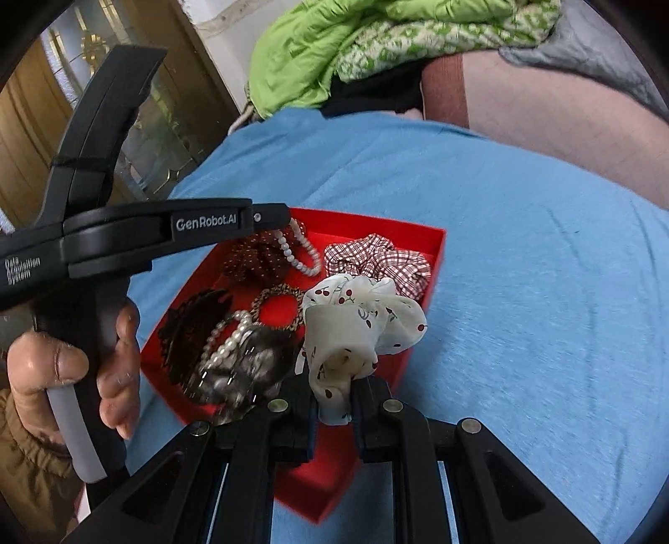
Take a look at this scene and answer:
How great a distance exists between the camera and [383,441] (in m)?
0.064

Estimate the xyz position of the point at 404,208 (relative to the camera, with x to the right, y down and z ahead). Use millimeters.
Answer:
(86, -92, 276)

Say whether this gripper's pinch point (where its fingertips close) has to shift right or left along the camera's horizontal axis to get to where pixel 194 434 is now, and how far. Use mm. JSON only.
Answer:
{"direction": "left", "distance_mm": 41}

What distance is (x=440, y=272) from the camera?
216 millimetres

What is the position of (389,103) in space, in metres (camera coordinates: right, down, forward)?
(0.134, -0.414, 0.454)

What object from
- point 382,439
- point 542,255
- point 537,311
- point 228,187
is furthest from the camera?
point 228,187

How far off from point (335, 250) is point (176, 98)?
1.046 meters

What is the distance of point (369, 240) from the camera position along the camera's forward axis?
0.214 m

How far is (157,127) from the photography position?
0.668 m

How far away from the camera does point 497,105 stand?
0.967 feet

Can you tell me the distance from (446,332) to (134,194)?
3.430 ft

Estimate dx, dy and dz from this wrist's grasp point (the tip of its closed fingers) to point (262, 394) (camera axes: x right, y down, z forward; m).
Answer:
(-0.044, 0.032, 0.022)

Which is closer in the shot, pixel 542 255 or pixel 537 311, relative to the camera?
pixel 537 311

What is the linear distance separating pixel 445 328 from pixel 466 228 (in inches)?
4.64

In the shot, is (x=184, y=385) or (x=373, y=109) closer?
(x=184, y=385)

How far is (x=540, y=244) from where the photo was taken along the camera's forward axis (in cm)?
19.5

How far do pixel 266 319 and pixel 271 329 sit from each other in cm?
5.9

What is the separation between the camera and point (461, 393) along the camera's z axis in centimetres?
15.3

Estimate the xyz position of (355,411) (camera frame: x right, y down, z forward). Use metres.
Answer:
(0.009, 0.041, 0.078)

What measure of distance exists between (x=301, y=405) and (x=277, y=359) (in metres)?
0.080

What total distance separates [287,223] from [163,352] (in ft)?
0.544

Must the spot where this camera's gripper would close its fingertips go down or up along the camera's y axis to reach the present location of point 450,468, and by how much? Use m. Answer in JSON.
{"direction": "down", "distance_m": 0.018}

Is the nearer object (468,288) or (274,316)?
(468,288)

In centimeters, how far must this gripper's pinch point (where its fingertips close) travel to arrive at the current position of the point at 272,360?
4.6

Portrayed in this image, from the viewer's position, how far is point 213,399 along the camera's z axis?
5.99 inches

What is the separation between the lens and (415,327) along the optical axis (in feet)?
0.336

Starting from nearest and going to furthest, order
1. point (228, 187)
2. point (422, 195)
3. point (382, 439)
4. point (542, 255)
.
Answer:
1. point (382, 439)
2. point (542, 255)
3. point (422, 195)
4. point (228, 187)
